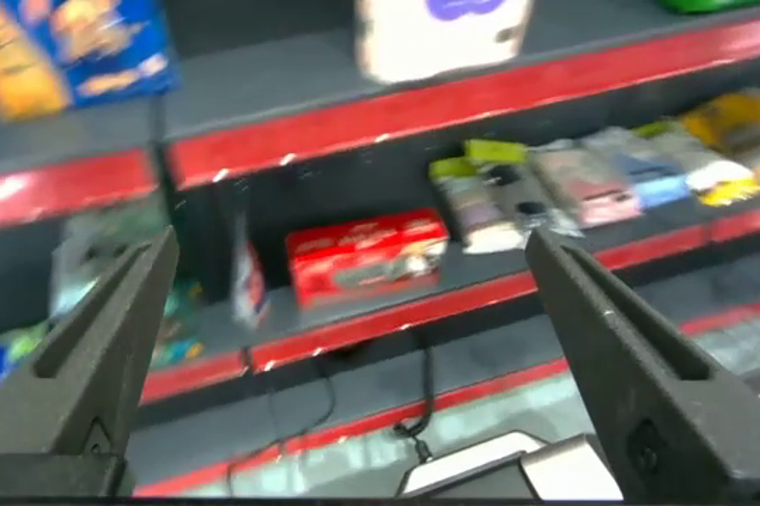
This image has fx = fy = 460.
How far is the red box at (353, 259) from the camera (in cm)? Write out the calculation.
Real span ≈ 24.0 cm
Opposite edges: (292, 271), (445, 243)
Apparent span = √((445 − 292)² + (271 − 243)²) = 156 px
Depth = focal length × real span / apparent span = 460 × 24.0 / 156 = 70.8 cm
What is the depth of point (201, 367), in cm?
70.9
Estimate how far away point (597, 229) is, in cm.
86.2
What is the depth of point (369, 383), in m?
1.069
